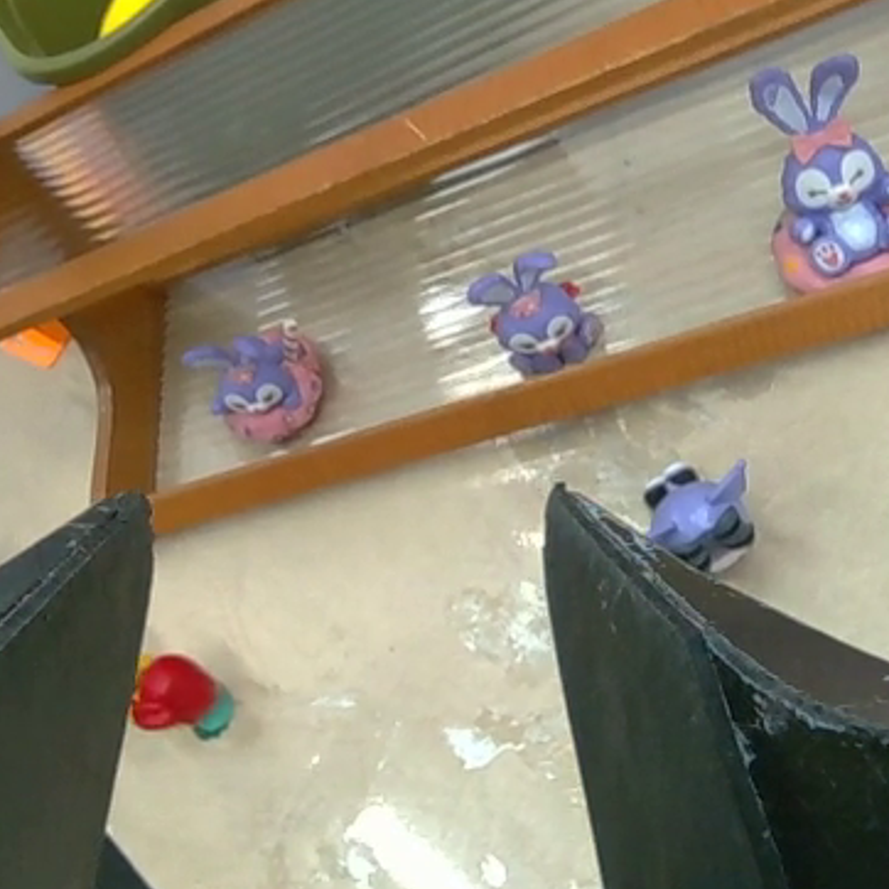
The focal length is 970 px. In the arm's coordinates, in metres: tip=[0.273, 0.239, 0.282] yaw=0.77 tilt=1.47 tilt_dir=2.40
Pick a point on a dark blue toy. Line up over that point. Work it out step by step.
Dark blue toy: at (701, 512)
Spot straight below the gripper: (713, 803)
Offset right in the picture ≈ 0.023 m
Offset up in the picture ≈ 0.094 m
Picture right, in the arm's axes = (cos(yaw), sin(yaw)) = (cos(0.77), sin(0.77)) = (0.718, 0.696)
Picture up, in the arm's axes = (-sin(yaw), cos(yaw)) = (-0.696, 0.718)
Move = offset right · picture right + offset up · picture up = 0.023 · (0.718, 0.696) + 0.094 · (-0.696, 0.718) = (-0.049, 0.083) m
Target = tip + move = (0.273, 0.239) + (-0.049, 0.083) = (0.224, 0.322) m
Distance to move = √((-0.049)² + 0.083²) = 0.096 m
Lined up before the move (within 0.02 m)? 0.096 ≥ 0.02, so no
